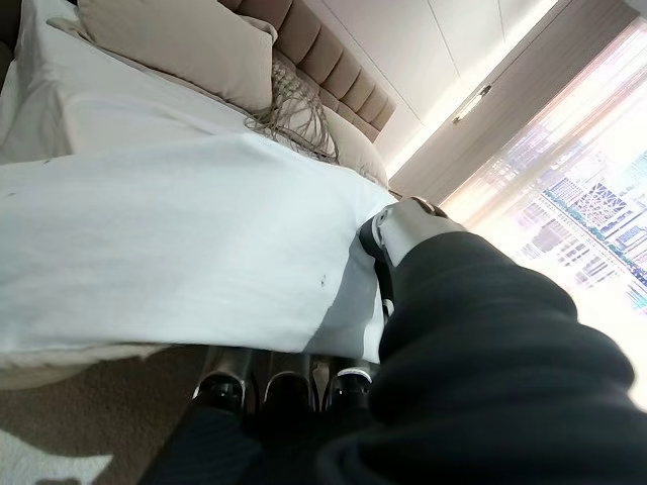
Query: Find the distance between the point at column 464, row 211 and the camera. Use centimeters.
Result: It's roughly 271 cm from the lens.
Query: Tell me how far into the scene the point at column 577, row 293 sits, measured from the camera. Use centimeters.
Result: Approximately 208 cm.
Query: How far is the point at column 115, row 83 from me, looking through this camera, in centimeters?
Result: Maybe 68 cm.
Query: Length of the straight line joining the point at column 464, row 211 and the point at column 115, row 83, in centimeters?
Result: I get 264 cm.
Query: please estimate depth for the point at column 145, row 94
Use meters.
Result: About 0.73 m.
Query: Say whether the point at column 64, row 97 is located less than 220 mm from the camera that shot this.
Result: no
